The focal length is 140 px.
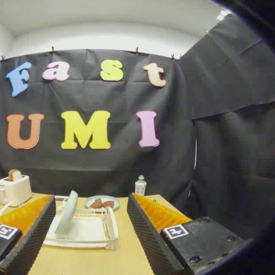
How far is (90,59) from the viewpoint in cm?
101.2

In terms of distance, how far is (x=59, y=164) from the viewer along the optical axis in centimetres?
85.5

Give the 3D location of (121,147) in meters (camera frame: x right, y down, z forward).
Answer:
(-0.112, 0.083, 1.012)

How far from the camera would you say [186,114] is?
1.170 metres

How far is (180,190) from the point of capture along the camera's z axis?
1109 millimetres

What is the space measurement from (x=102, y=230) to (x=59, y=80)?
1149 mm

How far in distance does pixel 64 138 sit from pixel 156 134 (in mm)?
680

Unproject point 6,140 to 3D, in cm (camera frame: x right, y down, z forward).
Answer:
(-94.0, 2.0, 71.6)

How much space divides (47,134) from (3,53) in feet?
4.182

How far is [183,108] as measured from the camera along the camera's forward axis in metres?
1.170

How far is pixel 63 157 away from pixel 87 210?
1.633 feet

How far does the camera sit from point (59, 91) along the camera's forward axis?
0.902m

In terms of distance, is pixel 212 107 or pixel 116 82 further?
pixel 116 82

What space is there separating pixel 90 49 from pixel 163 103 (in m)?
0.855

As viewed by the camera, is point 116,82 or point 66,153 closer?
point 66,153

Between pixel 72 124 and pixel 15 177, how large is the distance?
565 millimetres

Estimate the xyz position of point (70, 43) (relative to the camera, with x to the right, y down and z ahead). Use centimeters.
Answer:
(-54.1, -108.0, 98.2)

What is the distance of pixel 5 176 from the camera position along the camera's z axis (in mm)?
683

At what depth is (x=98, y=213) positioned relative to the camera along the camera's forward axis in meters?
0.543

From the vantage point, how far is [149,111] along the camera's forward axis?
3.630ft

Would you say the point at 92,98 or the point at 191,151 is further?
the point at 191,151
